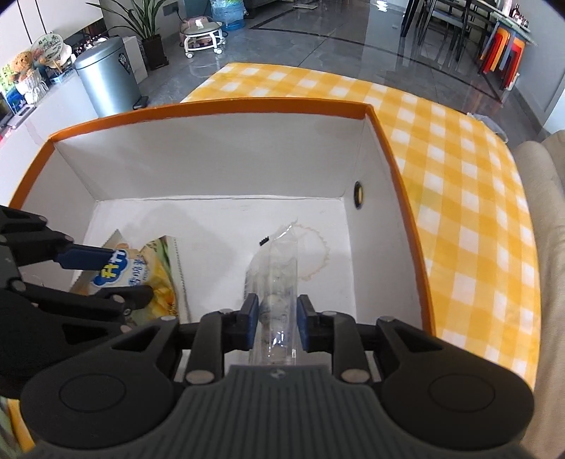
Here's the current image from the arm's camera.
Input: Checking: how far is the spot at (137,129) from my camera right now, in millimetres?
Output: 175 mm
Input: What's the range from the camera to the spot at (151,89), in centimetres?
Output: 113.3 cm
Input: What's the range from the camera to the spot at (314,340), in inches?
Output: 3.5 in
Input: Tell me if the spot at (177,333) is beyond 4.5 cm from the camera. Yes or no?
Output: Yes
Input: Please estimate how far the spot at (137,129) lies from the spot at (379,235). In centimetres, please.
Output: 19.6 cm
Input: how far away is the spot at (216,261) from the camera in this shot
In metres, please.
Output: 0.226 m
